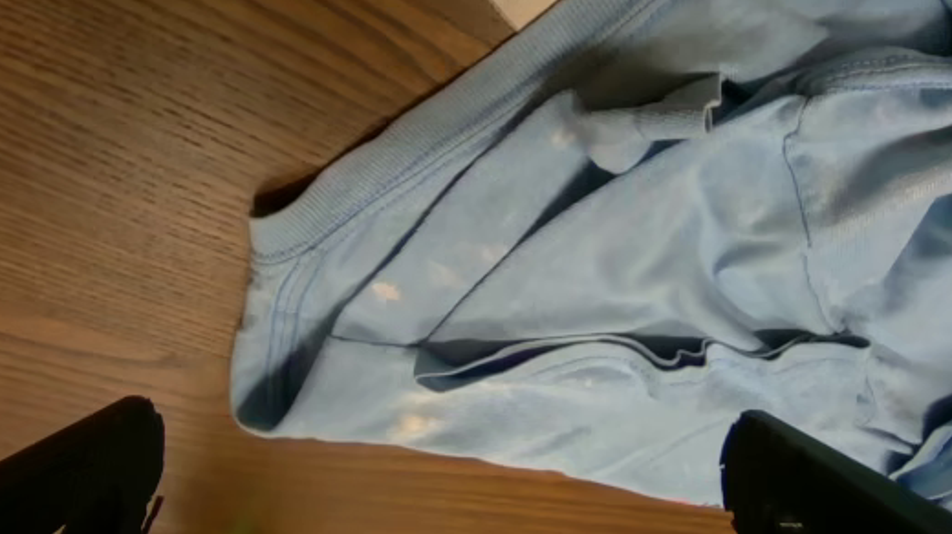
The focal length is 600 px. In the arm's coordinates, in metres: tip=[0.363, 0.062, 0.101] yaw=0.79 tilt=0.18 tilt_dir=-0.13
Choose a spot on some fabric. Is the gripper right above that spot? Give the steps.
Fabric: pixel (531, 309)
Going straight down, the gripper lands at: (407, 135)
Offset right in the image ≈ 0.044 m
Offset up in the image ≈ -0.074 m
Image right, in the arm's axes = (cos(yaw), sin(yaw)) = (cos(0.79), sin(0.79)) = (0.704, 0.710)
Image up, in the arm's axes = (-sin(yaw), cos(yaw)) = (-0.710, 0.704)
Move = offset right × image right + offset up × image up = 0.044 × (0.704, 0.710) + (-0.074) × (-0.710, 0.704) = (0.084, -0.021) m
Target = tip + move = (0.363, 0.062) + (0.084, -0.021) = (0.447, 0.041) m
Length of the move = √(0.084² + (-0.021)²) = 0.087 m
Lined up (within 0.02 m)? 0.087 ≥ 0.02, so no
